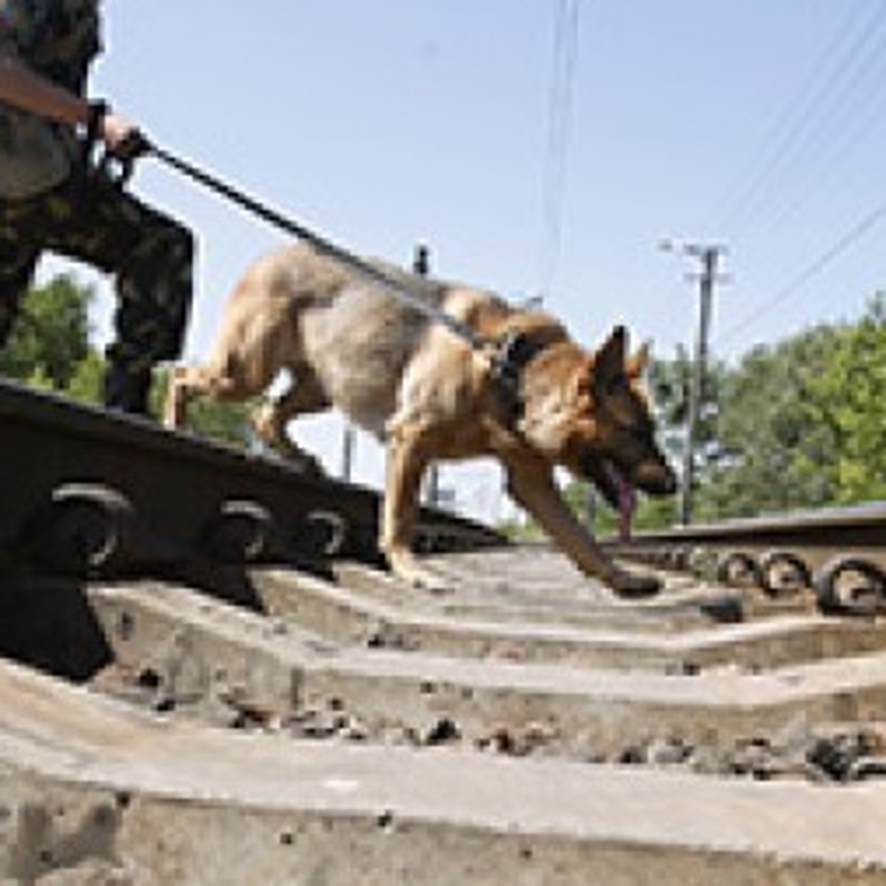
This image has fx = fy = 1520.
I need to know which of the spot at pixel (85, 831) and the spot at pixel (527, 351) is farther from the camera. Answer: The spot at pixel (527, 351)
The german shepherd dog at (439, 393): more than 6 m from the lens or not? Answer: No
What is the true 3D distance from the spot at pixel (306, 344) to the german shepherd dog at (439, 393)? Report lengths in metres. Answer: Approximately 0.49 m
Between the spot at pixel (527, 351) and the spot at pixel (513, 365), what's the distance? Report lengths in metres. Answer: Approximately 0.05 m
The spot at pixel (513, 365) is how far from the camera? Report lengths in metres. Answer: Approximately 3.48 m
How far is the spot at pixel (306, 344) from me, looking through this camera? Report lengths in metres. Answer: Approximately 3.86 m
